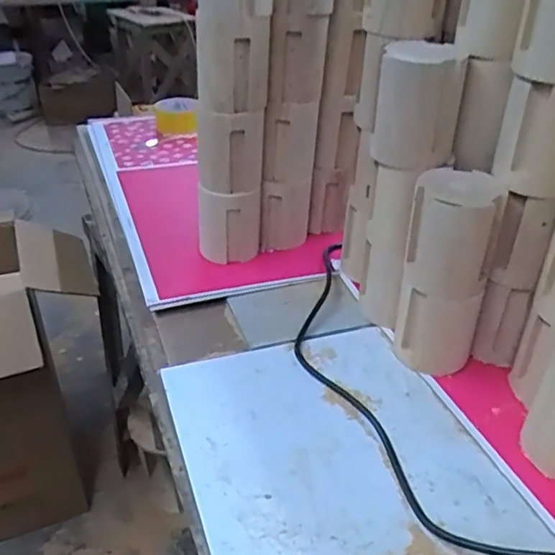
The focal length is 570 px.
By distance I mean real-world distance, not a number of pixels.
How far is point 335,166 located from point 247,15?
0.797 feet

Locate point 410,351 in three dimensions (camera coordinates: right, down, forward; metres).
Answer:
(0.142, 0.079, 0.608)

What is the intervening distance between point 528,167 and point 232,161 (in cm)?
34.2

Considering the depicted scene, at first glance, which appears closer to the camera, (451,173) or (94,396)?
(451,173)

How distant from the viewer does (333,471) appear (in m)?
0.49

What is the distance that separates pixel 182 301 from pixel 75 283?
0.58 m

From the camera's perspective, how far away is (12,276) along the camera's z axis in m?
1.12

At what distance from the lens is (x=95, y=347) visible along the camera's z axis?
1.67 metres

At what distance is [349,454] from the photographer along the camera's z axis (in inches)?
20.04

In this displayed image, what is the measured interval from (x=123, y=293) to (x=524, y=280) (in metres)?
0.51

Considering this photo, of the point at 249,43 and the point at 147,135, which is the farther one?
the point at 147,135

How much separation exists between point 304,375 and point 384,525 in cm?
18.1

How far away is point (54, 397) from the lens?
3.130 feet

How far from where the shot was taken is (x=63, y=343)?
66.33 inches

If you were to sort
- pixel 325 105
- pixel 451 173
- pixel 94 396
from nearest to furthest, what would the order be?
pixel 451 173 → pixel 325 105 → pixel 94 396

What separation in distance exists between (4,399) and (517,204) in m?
0.80

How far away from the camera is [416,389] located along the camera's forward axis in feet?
1.91

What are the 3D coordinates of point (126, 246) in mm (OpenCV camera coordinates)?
(-218, -44, 825)

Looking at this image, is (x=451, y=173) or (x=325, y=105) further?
(x=325, y=105)

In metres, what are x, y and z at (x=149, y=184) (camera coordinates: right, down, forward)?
(-0.243, -0.178, 1.092)

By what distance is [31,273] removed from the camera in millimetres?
1133

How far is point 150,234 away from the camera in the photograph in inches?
43.08

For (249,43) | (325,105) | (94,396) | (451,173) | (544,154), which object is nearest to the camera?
(544,154)
